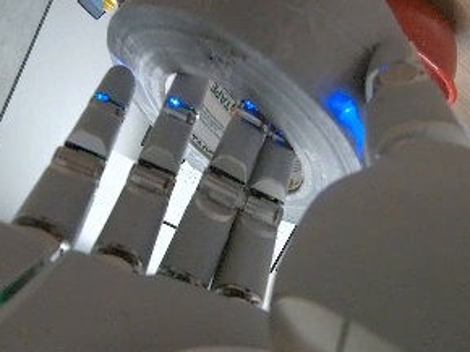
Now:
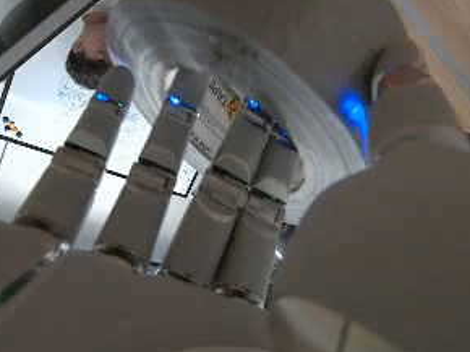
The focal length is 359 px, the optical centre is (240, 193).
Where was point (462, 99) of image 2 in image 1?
out of view
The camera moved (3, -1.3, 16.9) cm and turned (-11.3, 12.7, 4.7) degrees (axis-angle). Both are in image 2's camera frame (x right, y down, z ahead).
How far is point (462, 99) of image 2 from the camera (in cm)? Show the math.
In image 1: out of view, so can't triangulate
Depth ~ 60.9 cm
